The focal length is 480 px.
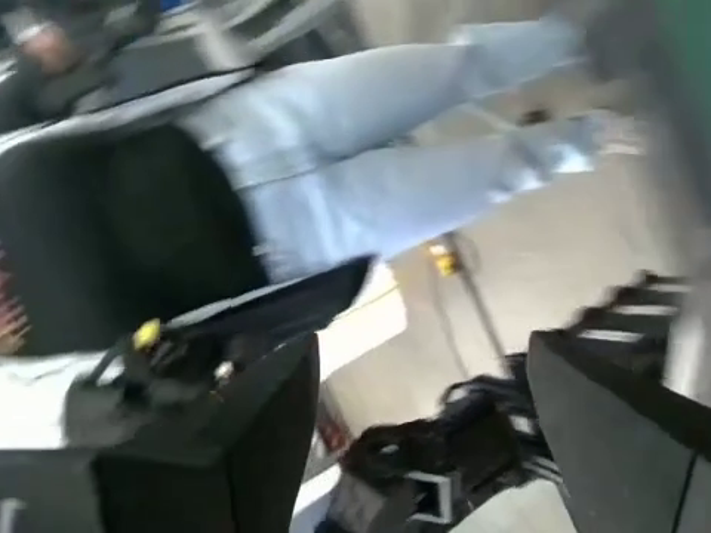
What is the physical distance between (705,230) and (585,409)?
0.490ft

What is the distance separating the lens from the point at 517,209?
5.037ft

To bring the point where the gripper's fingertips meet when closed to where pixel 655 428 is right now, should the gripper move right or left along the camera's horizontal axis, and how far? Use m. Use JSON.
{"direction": "right", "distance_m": 0.026}

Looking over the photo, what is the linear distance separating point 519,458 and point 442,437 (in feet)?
0.231

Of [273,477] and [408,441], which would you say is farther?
[408,441]

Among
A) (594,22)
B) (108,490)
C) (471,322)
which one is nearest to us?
(108,490)

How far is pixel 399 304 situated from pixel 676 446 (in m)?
2.669

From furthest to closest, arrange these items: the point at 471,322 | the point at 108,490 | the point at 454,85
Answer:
the point at 471,322
the point at 454,85
the point at 108,490

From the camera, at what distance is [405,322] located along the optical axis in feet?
9.143

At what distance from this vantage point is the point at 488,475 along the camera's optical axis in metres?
0.384

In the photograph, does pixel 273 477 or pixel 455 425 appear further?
pixel 455 425

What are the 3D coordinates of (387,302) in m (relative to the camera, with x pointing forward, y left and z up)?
(2.678, -0.181, -0.203)

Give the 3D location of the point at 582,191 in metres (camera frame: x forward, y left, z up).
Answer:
(1.278, -0.620, 0.203)

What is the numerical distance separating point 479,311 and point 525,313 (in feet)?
0.951

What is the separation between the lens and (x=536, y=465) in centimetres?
38.1

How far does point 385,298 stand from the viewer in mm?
2659

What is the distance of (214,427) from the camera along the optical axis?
0.210 feet

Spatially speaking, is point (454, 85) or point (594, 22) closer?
point (594, 22)

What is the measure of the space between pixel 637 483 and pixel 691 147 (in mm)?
163

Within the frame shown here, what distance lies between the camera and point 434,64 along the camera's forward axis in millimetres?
786

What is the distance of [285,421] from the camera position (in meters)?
0.079

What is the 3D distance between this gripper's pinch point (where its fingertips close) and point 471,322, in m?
2.053

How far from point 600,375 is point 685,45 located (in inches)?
5.95

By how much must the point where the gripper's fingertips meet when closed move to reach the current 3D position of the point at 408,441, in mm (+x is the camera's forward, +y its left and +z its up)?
(269, -27, -120)

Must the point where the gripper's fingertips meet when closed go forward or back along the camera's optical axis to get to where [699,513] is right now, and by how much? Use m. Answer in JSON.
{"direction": "back", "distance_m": 0.053}

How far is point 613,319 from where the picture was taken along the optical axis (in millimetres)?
380

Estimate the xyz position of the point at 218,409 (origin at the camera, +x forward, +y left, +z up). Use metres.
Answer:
(0.069, 0.020, -0.021)
